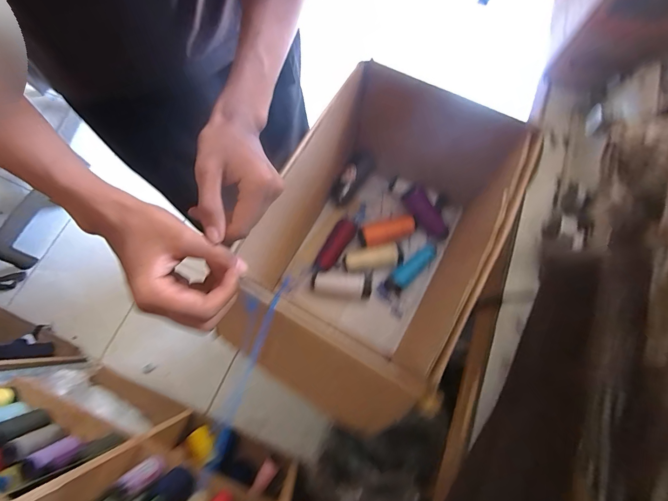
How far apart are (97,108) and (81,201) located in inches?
10.78

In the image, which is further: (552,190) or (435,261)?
(435,261)

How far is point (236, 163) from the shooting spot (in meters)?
0.26

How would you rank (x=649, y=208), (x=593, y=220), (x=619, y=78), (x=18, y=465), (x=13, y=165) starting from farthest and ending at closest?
(x=18, y=465) → (x=619, y=78) → (x=593, y=220) → (x=13, y=165) → (x=649, y=208)

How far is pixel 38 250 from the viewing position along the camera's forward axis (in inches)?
44.70

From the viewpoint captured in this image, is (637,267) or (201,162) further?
(201,162)

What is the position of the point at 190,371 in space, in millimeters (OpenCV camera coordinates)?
(-472, 397, 1061)

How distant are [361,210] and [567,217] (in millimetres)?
364

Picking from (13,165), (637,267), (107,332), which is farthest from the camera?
(107,332)

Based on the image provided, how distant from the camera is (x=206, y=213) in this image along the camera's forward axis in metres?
0.26

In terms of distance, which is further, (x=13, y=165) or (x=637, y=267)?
(x=13, y=165)

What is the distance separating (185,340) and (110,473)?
53.5cm

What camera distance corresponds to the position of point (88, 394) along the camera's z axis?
885 millimetres

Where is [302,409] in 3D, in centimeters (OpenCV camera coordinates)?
(-9.6, 47.6, 98.4)

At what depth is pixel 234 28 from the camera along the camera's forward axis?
392 mm

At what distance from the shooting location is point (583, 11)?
17.45 inches

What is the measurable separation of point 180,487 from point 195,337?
0.55m

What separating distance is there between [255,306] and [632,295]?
0.30 metres

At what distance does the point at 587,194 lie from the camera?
0.40 meters

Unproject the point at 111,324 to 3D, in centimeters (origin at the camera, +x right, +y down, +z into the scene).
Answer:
(-76.6, 25.2, 109.6)

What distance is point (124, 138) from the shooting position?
453 mm

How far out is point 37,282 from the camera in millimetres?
1104

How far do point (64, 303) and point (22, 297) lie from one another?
5.14 inches
